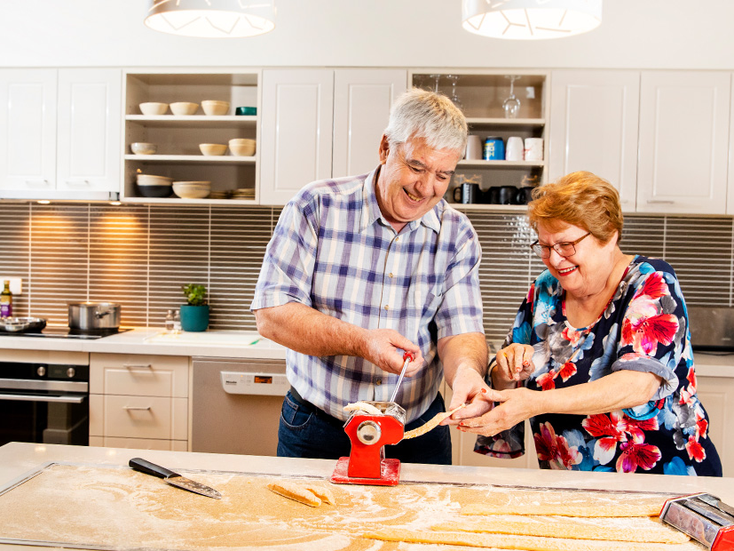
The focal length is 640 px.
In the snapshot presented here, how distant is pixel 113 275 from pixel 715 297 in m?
3.49

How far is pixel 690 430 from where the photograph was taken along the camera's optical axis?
1.55 meters

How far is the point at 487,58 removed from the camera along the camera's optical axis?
130 inches

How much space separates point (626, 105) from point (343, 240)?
2.16 m

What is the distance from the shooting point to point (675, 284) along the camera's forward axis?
1561 millimetres

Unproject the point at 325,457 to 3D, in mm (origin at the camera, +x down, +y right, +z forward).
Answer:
(492, -113, 1726)

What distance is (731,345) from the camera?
136 inches

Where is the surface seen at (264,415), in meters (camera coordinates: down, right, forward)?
(0.68, -0.50, 3.11)

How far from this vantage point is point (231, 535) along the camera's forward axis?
3.47 ft

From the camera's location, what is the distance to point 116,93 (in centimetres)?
338

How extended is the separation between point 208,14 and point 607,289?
130 cm

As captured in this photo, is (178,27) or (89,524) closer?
(89,524)

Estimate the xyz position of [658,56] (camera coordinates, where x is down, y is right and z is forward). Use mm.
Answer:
(-1107, 1473, 3255)

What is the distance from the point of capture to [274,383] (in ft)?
10.1

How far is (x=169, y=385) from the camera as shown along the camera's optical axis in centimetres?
312

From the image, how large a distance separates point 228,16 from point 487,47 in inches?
75.1

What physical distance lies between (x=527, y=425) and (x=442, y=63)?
1.94 m

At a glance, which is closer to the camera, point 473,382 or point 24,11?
point 473,382

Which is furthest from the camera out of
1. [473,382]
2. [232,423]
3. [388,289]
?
[232,423]

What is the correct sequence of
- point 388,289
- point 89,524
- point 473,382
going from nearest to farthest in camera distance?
1. point 89,524
2. point 473,382
3. point 388,289

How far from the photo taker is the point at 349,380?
171 centimetres

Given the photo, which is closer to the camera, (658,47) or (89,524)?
(89,524)

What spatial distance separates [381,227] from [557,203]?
0.47 metres
